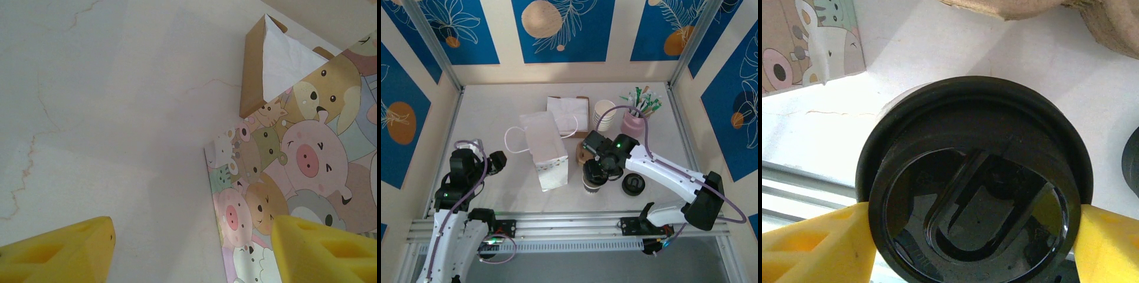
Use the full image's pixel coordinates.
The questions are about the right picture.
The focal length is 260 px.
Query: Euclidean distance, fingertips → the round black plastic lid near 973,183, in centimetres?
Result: About 1.8 centimetres straight-line.
